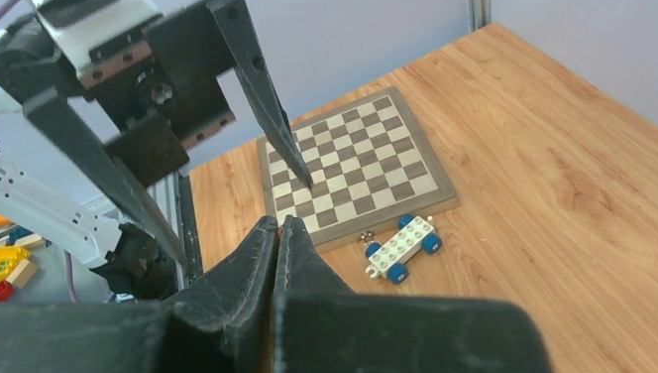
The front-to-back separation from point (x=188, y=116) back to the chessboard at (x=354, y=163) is 43.6 cm.
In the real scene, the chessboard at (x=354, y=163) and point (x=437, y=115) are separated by 17.9 cm, point to point.
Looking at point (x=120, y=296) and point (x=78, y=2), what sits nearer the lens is point (x=78, y=2).
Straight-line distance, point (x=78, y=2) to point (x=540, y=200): 59.6 cm.
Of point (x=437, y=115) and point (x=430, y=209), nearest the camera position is point (x=430, y=209).
